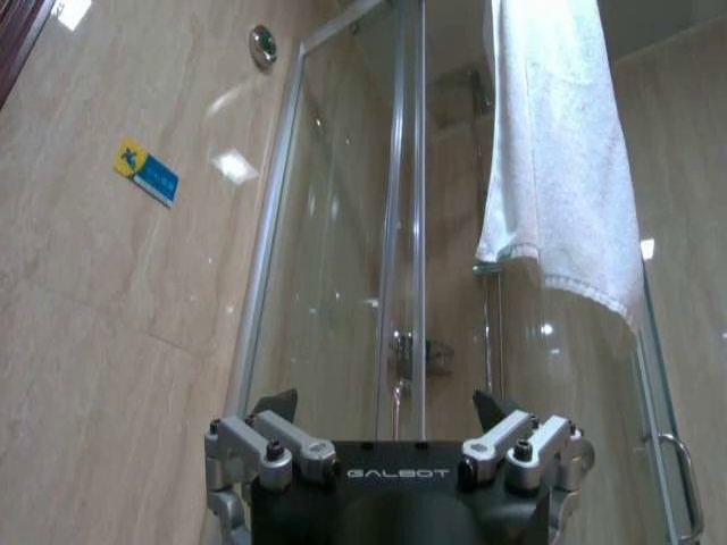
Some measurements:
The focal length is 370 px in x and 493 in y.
Along the optical axis, pixel [454, 294] lies beyond pixel [240, 353] by 76.1 centimetres.
Along the camera's viewing axis, the white towel seen at [557, 158] is 65.7 centimetres out.
Comparing pixel [211, 183] with pixel [678, 223], the object at greater depth is pixel [678, 223].
From the viewpoint of this photo, pixel [534, 353] is 136.5 centimetres away.
The z-distance from the camera to pixel [378, 51] is 106.3 centimetres.
